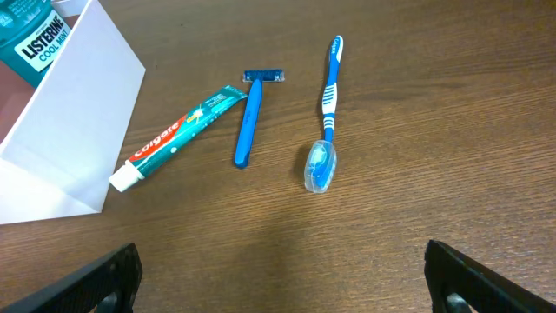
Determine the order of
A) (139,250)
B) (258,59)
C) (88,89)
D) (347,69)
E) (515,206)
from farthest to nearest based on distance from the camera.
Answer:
(258,59) → (347,69) → (88,89) → (139,250) → (515,206)

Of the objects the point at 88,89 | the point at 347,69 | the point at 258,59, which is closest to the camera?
the point at 88,89

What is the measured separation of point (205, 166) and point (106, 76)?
134 mm

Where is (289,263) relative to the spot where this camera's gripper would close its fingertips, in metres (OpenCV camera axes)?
(0.010, 0.039, 0.097)

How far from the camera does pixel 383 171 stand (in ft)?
0.711

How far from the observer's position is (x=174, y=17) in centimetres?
40.8

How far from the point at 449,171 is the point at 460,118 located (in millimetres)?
53

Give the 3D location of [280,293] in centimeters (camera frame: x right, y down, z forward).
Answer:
(0.3, 9.0, 18.3)

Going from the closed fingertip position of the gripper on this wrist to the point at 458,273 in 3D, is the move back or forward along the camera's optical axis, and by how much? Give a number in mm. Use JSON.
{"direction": "back", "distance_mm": 18}

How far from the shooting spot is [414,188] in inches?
8.08

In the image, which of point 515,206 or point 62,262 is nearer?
point 515,206

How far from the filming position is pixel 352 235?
195 millimetres

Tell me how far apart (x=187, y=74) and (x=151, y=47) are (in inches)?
3.63

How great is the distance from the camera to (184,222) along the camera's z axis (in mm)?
223

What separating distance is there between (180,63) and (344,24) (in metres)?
0.201

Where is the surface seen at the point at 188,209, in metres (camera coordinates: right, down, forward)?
(-0.070, 0.044, 0.229)

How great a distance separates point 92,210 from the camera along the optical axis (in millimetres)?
239

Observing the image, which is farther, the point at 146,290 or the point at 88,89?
the point at 88,89

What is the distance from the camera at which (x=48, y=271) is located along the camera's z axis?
0.724 ft

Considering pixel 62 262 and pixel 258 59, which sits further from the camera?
pixel 258 59

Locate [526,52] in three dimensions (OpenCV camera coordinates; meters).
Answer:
(0.230, -0.094, 0.256)

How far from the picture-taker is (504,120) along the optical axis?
0.223 m

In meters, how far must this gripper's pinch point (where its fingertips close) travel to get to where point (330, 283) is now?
0.105

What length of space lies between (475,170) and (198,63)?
297mm

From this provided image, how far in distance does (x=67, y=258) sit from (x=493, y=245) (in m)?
0.309

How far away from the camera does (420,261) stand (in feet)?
0.585

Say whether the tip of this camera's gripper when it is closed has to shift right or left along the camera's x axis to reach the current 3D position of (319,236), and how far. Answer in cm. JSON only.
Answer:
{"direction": "right", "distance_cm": 3.1}
